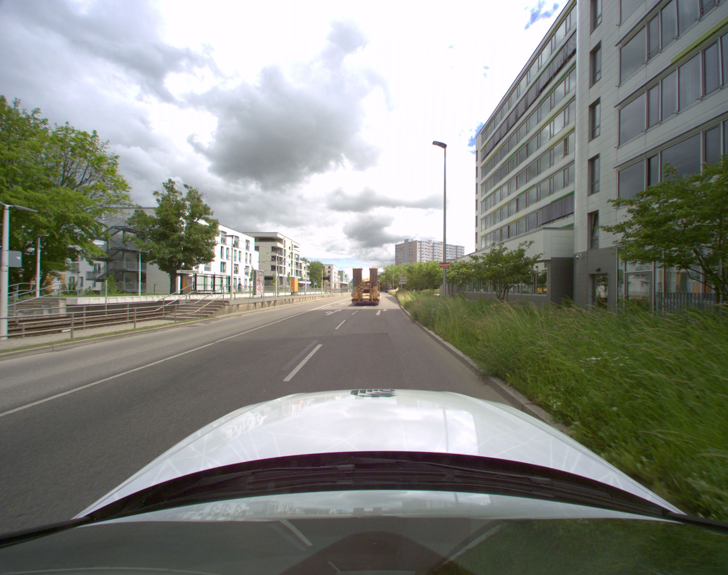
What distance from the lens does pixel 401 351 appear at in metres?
6.65

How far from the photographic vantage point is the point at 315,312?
18.2 meters

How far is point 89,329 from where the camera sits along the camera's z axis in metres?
10.5

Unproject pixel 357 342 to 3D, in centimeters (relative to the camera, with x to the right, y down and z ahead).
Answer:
(-34, 160, 785)

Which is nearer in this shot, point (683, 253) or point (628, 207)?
point (683, 253)

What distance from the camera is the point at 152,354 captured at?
663cm

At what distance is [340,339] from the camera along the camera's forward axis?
8.46m

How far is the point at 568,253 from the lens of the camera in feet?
65.9

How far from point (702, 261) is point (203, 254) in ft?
121

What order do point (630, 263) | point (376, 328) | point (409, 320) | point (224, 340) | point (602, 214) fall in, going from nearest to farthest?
point (630, 263)
point (224, 340)
point (376, 328)
point (409, 320)
point (602, 214)

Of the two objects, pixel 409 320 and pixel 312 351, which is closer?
pixel 312 351

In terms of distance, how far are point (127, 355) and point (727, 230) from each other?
13091 mm

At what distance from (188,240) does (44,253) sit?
1170 cm

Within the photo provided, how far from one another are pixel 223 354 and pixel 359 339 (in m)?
3.63

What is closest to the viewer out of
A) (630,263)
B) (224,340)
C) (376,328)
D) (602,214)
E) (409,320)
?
(630,263)

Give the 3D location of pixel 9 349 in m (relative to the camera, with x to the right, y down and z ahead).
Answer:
(-8.58, 1.50, 6.51)

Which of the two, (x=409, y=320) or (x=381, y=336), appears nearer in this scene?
(x=381, y=336)

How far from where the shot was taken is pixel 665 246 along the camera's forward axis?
5390 millimetres

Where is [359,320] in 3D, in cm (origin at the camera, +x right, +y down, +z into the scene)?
(-50, 168, 1334)

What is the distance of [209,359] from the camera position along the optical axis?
606 centimetres

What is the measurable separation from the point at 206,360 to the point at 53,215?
28.4 m

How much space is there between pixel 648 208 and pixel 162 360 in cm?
1165

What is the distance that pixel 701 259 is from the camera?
5.48 m
